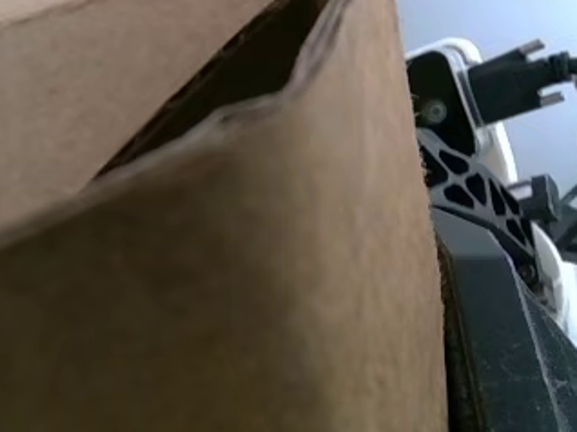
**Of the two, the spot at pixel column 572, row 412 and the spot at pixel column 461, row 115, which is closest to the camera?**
the spot at pixel column 572, row 412

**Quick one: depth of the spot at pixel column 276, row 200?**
2 inches

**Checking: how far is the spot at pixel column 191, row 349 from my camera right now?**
2 inches

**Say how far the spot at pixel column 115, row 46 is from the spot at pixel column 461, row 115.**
9 inches

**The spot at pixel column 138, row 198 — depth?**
2 inches

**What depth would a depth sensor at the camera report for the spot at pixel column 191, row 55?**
2 inches

